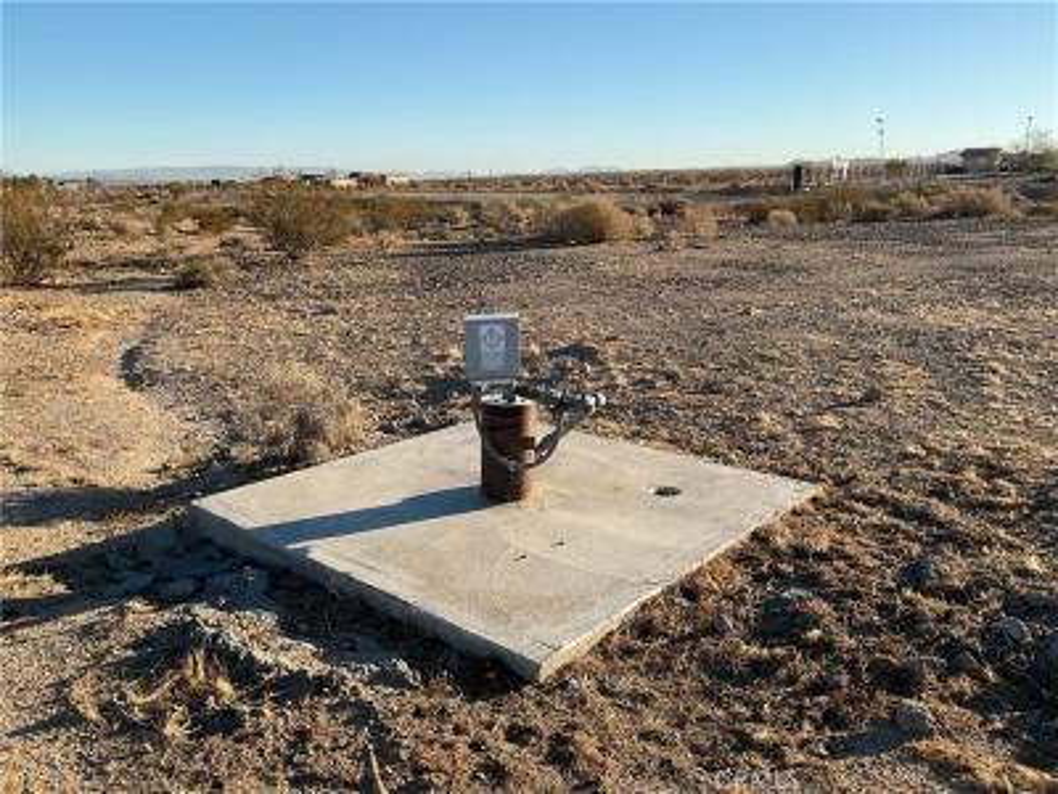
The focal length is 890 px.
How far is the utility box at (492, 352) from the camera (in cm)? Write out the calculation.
Opposite edges: (491, 313), (491, 382)
Real span ≈ 28.5 cm
Span in the image = 382 − 313 = 69 px
Distance = focal length × real span / span in the image = 890 × 28.5 / 69 = 367.6 cm
